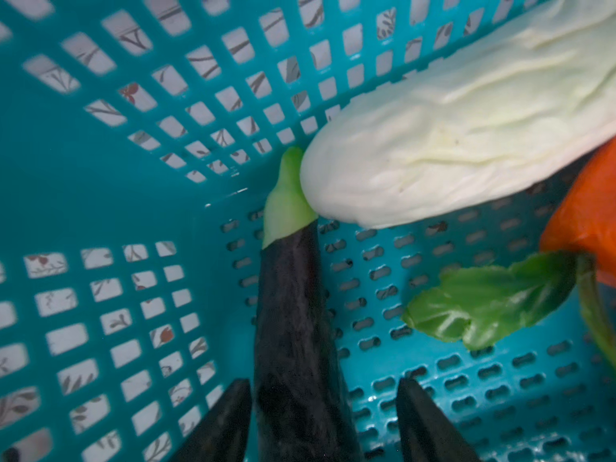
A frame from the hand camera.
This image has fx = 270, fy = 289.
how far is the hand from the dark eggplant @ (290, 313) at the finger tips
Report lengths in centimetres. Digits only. 2.9
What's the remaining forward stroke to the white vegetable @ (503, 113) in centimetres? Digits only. 2.4
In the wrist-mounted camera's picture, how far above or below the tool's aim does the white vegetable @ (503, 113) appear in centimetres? 8.3 up
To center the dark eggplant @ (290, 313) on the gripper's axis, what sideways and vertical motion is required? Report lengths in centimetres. 1.1 left; 2.3 up
